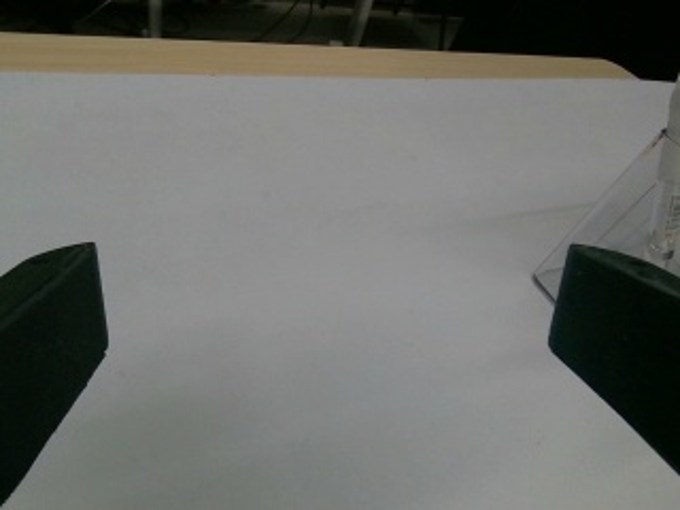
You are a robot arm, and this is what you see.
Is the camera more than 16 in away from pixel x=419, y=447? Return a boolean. false
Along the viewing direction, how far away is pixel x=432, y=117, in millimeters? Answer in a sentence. The camera is separated from pixel x=432, y=117 by 390 mm.
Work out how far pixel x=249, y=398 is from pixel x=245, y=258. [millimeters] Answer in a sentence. Between pixel x=249, y=398 and pixel x=245, y=258, the distance is 76 mm.
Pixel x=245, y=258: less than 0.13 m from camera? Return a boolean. false
